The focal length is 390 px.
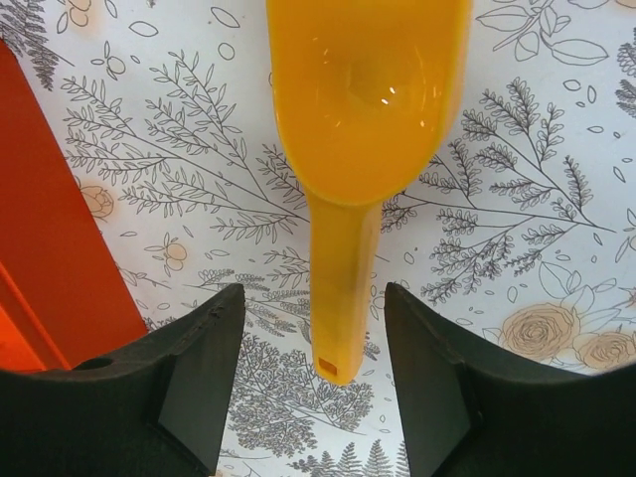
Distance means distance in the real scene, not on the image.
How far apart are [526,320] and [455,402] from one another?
0.152 meters

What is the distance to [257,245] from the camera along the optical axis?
189mm

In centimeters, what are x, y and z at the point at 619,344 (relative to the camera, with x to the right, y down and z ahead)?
(15.9, 5.4, 20.4)

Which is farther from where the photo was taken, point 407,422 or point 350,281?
point 350,281

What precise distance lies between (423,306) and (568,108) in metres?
0.102

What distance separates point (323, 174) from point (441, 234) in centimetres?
7.9

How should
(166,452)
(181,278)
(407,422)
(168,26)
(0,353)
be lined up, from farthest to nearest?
1. (0,353)
2. (181,278)
3. (168,26)
4. (407,422)
5. (166,452)

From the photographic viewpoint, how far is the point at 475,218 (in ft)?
0.573

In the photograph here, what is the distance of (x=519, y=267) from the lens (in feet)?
0.609

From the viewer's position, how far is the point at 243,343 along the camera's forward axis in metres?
0.221

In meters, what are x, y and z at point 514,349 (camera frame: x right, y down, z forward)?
(0.106, 0.058, 0.211)

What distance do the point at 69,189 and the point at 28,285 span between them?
0.048 metres

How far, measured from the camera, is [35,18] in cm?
14.7

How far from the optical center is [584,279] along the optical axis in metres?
0.186

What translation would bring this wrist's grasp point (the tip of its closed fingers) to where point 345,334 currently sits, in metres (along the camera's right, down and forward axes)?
(0.013, 0.021, 0.022)

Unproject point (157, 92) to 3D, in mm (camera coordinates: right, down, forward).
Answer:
(-65, -61, 157)

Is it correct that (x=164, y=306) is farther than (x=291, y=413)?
No

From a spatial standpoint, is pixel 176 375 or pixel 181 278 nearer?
pixel 176 375

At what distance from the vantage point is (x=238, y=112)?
15.9 cm

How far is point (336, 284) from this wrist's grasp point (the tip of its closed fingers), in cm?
1.1

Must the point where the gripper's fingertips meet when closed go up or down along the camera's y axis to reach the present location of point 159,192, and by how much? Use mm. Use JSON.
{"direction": "up", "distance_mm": 42}

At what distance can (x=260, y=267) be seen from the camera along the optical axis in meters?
0.195

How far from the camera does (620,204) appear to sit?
167mm

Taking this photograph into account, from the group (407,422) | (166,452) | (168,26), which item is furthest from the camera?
(168,26)

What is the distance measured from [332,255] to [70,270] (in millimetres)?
116

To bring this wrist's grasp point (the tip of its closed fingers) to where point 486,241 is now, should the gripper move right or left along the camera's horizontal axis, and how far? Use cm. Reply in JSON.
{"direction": "right", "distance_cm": 7.9}

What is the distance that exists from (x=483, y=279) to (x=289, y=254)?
9.6cm
